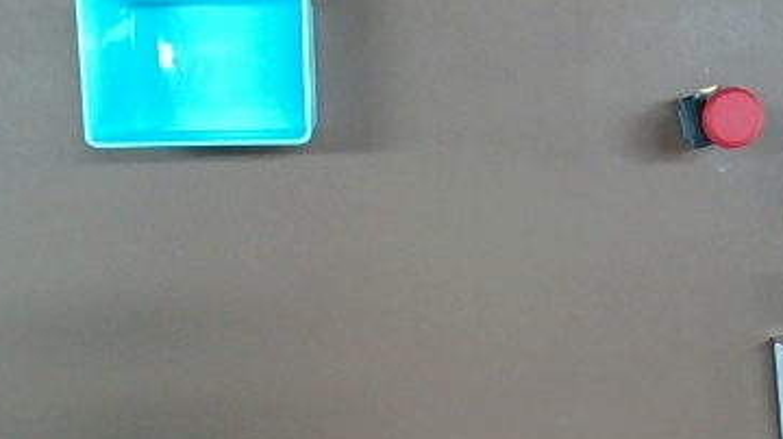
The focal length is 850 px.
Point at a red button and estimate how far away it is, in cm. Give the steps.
Pixel: (734, 114)
Edge pixels: (701, 118), (762, 118)
Apparent span = 762 - 701 = 61 px
True span ≈ 3.9 cm
Distance from the camera = focal length · true span / apparent span = 850 · 3.9 / 61 = 54.3 cm
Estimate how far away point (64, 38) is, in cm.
58.8
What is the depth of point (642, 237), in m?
0.616
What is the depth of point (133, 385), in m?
0.619
